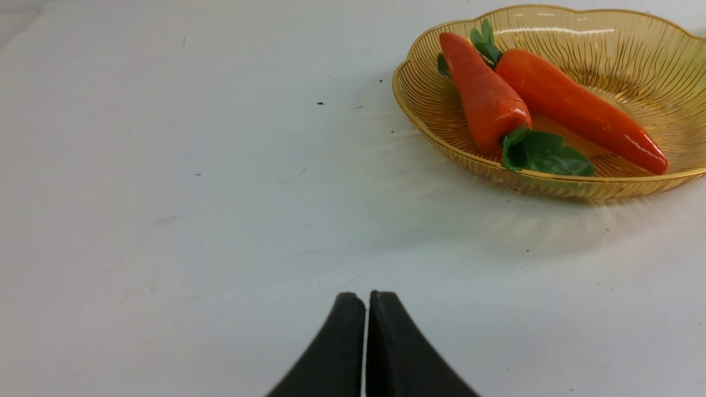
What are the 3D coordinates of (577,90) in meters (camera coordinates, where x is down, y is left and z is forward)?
(-0.079, -0.155, 0.347)

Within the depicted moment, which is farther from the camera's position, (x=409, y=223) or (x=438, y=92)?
(x=438, y=92)

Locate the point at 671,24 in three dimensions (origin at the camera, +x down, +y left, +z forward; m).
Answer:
(-0.141, -0.248, 0.391)

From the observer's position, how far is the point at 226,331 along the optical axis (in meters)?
0.266

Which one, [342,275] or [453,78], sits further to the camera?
[453,78]

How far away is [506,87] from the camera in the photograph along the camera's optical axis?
1.128ft

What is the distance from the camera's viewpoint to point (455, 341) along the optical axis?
0.257m

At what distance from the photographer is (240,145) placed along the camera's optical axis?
0.390m

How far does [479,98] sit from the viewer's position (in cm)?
34.5

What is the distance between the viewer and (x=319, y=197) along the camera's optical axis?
13.48 inches

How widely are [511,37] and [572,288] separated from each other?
0.812 feet

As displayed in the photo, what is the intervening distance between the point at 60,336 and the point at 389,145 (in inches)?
9.65

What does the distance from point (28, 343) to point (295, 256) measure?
0.148 m

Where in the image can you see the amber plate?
(650, 55)

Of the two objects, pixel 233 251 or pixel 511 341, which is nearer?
pixel 511 341

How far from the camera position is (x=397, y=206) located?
332mm

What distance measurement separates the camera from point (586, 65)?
0.422 metres

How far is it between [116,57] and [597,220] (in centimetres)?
46.7
